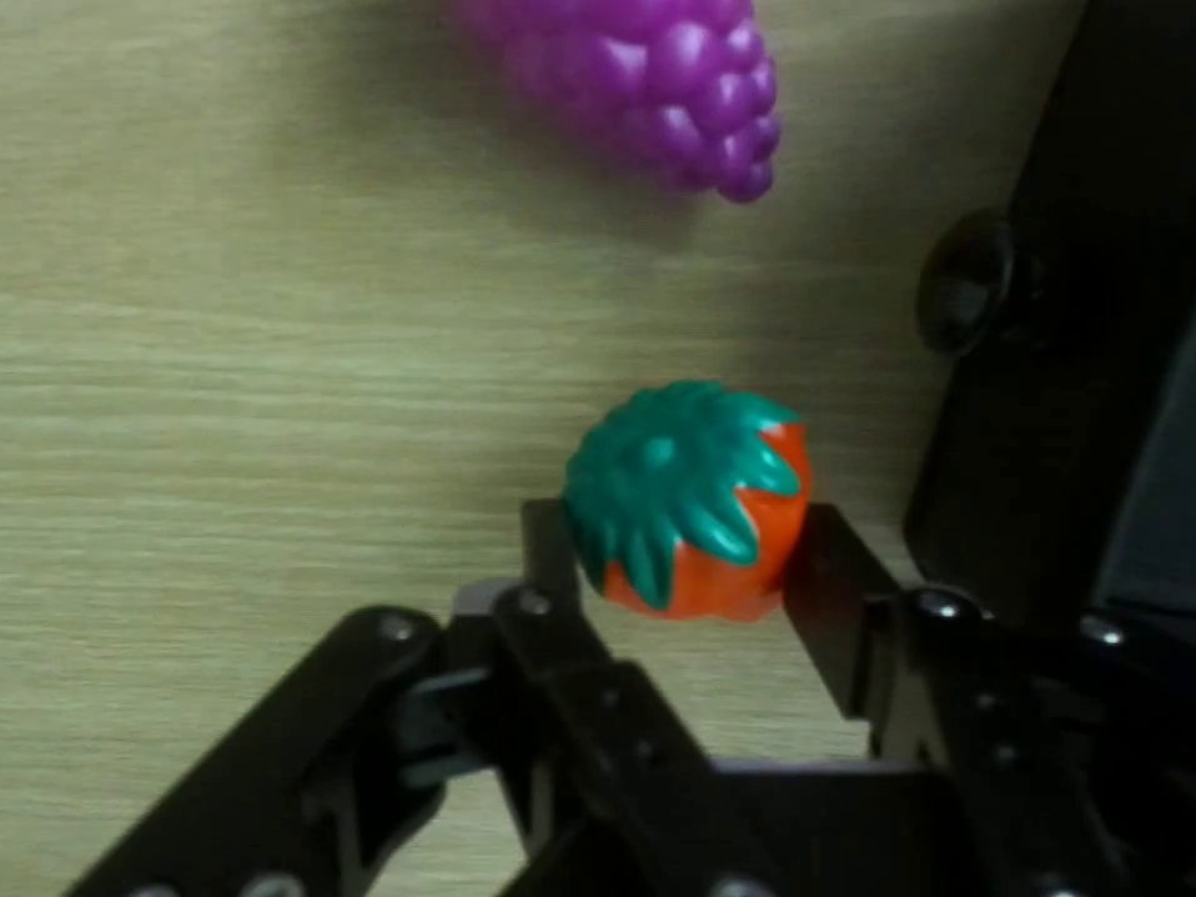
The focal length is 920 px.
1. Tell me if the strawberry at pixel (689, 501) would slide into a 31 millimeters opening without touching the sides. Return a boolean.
false
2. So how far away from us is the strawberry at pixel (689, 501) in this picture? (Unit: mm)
151
